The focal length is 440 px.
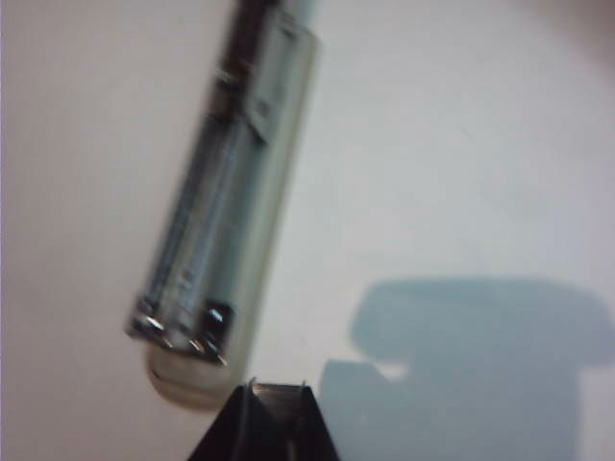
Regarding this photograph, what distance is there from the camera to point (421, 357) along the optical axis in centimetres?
14.9

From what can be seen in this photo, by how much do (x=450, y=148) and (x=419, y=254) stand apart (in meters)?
0.043

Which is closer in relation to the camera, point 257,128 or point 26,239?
point 257,128

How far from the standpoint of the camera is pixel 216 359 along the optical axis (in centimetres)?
15.8

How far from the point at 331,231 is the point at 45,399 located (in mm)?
135

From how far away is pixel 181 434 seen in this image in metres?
0.161

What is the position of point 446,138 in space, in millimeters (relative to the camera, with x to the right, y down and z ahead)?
(52, -35, 170)

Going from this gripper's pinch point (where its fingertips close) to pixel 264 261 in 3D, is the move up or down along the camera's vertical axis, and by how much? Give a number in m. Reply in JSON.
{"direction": "up", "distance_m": 0.024}

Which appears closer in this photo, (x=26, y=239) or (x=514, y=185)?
(x=514, y=185)

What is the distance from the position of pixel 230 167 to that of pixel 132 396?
9.6 centimetres

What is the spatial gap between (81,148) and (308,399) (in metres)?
0.183

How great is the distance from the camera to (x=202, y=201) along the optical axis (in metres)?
0.153

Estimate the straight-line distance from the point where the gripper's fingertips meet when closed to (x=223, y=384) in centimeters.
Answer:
6.8

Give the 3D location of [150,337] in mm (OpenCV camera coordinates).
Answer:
(-54, 36, 146)

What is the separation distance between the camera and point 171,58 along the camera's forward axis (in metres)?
0.217

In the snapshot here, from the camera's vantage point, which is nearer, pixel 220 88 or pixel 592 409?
pixel 592 409

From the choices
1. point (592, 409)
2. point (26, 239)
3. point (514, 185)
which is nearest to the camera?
point (592, 409)

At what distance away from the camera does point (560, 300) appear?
0.144 metres

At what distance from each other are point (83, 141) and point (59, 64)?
0.182 feet

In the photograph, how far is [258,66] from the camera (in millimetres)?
170

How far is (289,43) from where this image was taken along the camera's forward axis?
18.7cm

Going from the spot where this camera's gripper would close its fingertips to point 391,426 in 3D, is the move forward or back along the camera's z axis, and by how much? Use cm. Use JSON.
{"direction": "forward", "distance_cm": 4.9}

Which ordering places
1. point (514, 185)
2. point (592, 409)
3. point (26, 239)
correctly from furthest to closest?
point (26, 239) > point (514, 185) > point (592, 409)

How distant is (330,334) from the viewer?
6.25 inches

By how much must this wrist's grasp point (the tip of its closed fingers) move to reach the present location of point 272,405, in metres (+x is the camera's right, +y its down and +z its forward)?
(0.000, 0.001, -0.001)

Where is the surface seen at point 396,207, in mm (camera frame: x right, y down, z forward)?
(32, -8, 167)

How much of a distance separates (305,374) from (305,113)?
10.7 cm
